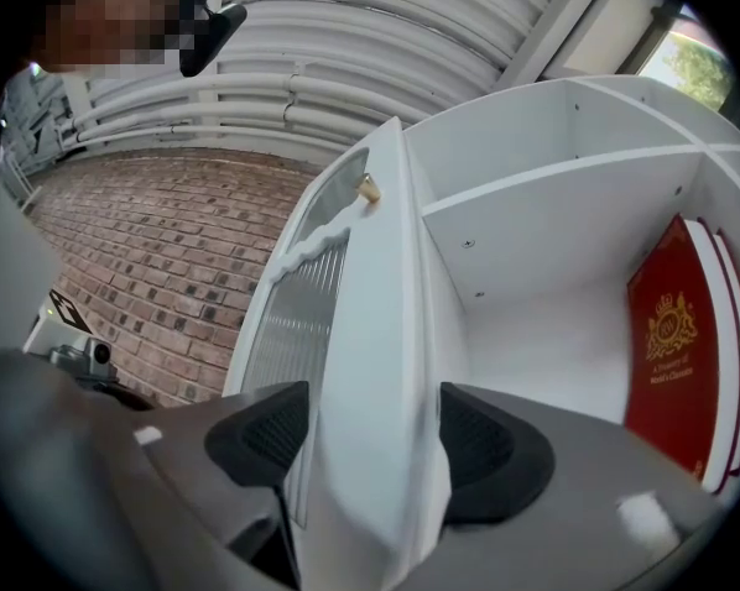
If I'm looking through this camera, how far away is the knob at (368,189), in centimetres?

It's roughly 13.9 centimetres from the lens.

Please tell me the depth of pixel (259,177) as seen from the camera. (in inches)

About 30.8 inches.

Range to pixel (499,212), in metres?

Close to 0.148 metres.

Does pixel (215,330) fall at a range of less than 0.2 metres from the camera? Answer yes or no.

No

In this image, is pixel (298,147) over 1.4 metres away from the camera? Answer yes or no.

No

